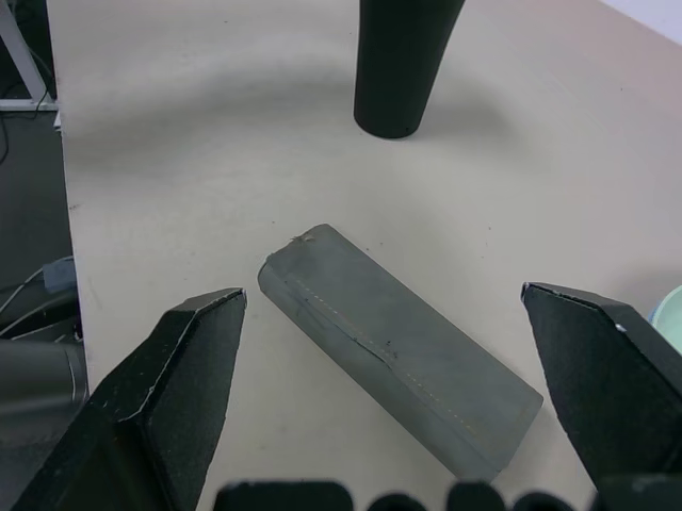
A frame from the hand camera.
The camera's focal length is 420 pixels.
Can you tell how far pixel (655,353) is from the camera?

around 7 cm

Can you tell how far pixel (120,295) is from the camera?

around 24 cm

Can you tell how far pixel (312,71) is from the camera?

around 39 cm

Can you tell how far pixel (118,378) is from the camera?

around 6 cm

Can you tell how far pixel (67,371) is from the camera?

around 39 cm

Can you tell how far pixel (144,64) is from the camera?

around 37 cm

